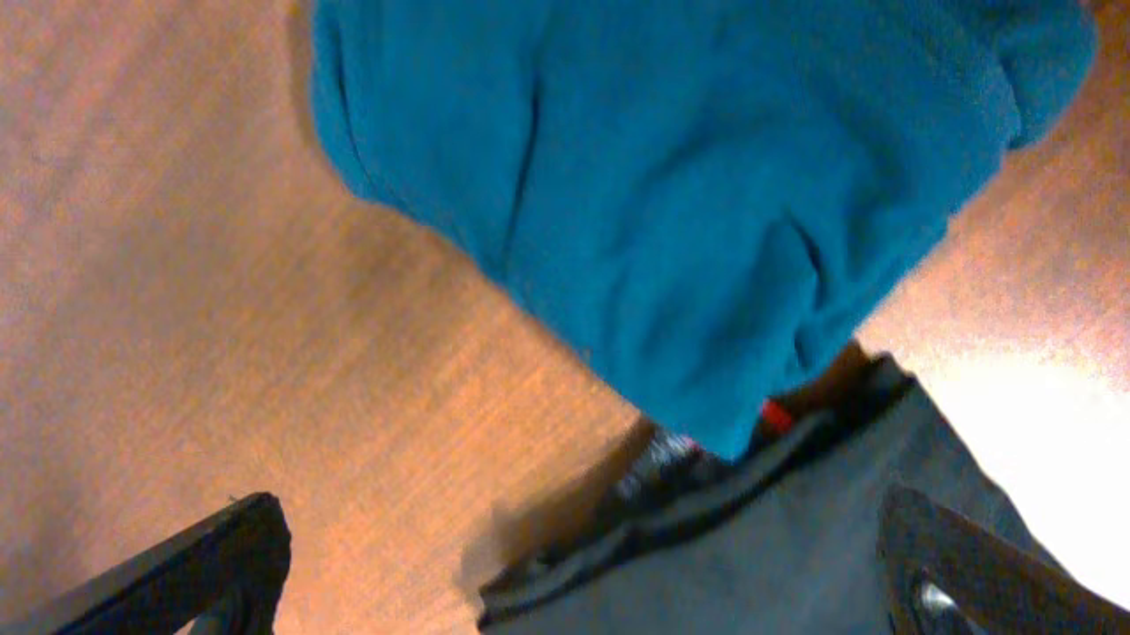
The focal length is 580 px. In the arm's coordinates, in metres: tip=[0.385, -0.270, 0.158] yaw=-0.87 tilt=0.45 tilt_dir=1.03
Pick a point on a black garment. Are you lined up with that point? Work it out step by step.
Black garment: at (738, 554)
Where the gripper would land: (617, 392)
Error right in the image ≈ 0.049 m
Error up in the image ≈ -0.058 m
Image right, in the arm's axes = (cos(yaw), sin(yaw)) = (cos(-0.87), sin(-0.87)) = (0.645, -0.764)
Image up, in the arm's axes = (-sin(yaw), cos(yaw)) = (0.764, 0.645)
Move = error right × image right + error up × image up = 0.049 × (0.645, -0.764) + (-0.058) × (0.764, 0.645) = (-0.013, -0.075) m
Target = tip + move = (0.385, -0.270) + (-0.013, -0.075) = (0.372, -0.345) m
Length of the move = √((-0.013)² + (-0.075)²) = 0.076 m
Lined up (within 0.02 m)? 0.076 ≥ 0.02, so no
